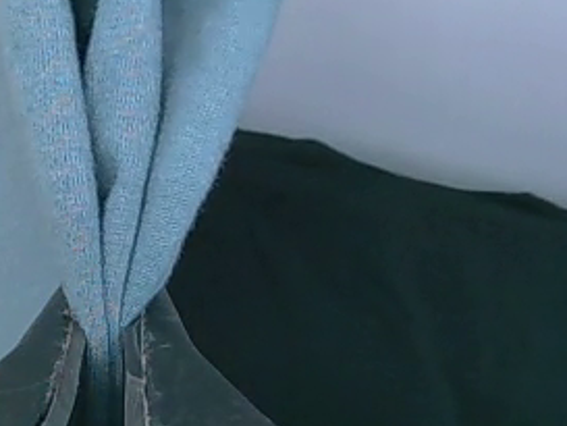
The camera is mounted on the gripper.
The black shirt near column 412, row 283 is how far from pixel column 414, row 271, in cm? About 0.6cm.
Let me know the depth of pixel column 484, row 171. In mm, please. About 391mm.
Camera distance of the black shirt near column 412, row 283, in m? About 0.372m.
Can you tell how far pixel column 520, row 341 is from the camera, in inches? About 15.2in.
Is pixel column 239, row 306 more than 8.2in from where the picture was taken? Yes.
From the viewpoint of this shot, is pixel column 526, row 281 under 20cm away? No.
